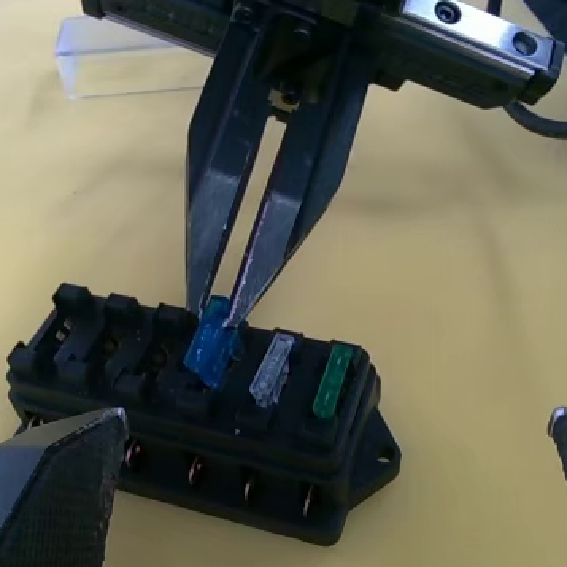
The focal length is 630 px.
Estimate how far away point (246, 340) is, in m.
0.167
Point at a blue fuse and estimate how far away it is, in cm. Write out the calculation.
Position in the image: (210, 364)
Edge pixels: (195, 333), (237, 350)
Span in the image = sqrt((237 - 195)^2 + (350 - 333)^2) = 45 px
Actual span: about 1.1 cm
Distance = focal length * actual span / span in the image = 630 * 1.1 / 45 = 15.4 cm
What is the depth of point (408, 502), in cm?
17.7
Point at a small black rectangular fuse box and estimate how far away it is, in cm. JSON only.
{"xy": [285, 470], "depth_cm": 15.5}
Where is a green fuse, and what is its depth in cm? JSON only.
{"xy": [323, 407], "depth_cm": 15.1}
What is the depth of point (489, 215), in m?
0.248
